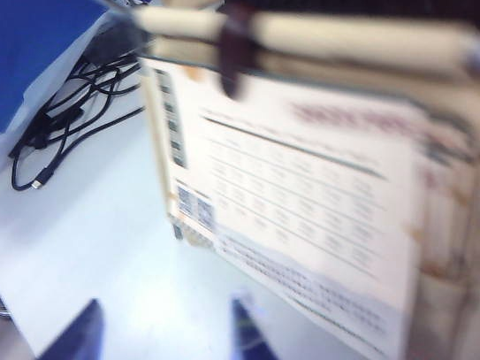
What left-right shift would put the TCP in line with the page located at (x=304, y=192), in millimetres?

right 48 millimetres

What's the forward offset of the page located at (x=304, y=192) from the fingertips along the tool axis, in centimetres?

about 6.7 centimetres

